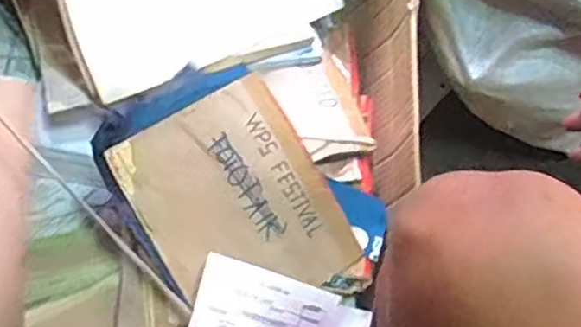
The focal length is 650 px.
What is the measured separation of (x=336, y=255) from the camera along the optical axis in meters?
0.638

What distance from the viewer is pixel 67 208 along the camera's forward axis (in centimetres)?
68.4

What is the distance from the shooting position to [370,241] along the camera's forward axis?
65.6 centimetres

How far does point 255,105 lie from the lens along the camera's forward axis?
0.619 metres

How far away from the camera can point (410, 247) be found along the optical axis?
31.3cm

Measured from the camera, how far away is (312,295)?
0.603m

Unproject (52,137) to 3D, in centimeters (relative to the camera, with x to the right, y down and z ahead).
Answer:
(-25.5, -2.8, 69.1)

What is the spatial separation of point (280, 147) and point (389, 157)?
13.7cm

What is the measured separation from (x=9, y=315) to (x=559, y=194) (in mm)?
361

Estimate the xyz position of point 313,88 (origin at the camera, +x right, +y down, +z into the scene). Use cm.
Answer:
(2.5, -8.2, 70.4)

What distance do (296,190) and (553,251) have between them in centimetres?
35.8

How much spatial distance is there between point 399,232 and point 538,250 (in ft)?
0.220

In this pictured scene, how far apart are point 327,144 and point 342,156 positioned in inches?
0.85

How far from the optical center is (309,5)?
2.435ft

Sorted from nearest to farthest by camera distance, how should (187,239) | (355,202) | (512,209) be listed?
(512,209)
(187,239)
(355,202)

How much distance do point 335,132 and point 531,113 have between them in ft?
0.753

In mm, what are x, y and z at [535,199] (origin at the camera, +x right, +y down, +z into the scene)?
(110, 16, 292)

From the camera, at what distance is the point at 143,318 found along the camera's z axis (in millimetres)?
609

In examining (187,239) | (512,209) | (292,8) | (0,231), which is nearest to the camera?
(512,209)

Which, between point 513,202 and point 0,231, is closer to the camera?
point 513,202

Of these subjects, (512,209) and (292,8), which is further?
(292,8)

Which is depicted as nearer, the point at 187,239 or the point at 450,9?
the point at 187,239

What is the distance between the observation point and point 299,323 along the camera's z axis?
1.949 feet
